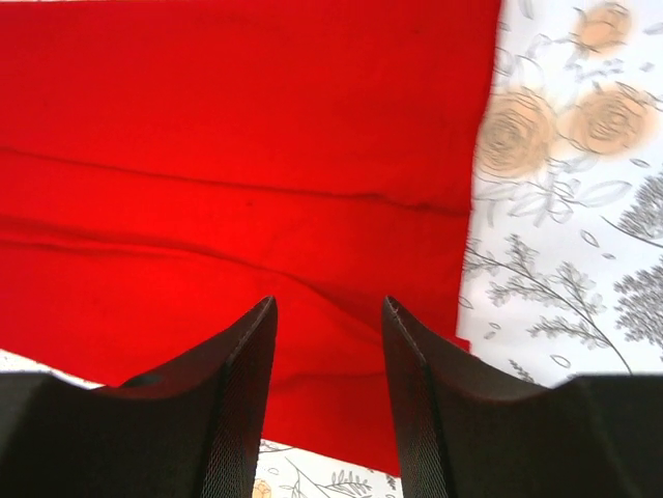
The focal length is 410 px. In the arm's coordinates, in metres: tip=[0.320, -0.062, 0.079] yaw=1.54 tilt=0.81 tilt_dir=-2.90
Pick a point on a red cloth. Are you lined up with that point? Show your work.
Red cloth: at (208, 158)
Spot straight below the gripper: (365, 277)
Offset right in the image ≈ -0.089 m
Offset up in the image ≈ 0.064 m
Image right, in the arm's axes = (cos(yaw), sin(yaw)) = (cos(1.54), sin(1.54)) = (0.031, 1.000)
Image up, in the arm's axes = (-sin(yaw), cos(yaw)) = (-1.000, 0.031)
Move = offset right × image right + offset up × image up = -0.089 × (0.031, 1.000) + 0.064 × (-1.000, 0.031) = (-0.067, -0.087) m
Target = tip + move = (0.320, -0.062) + (-0.067, -0.087) = (0.253, -0.149) m
Length of the move = √((-0.067)² + (-0.087)²) = 0.110 m
Lined up (within 0.02 m)? 0.110 ≥ 0.02, so no
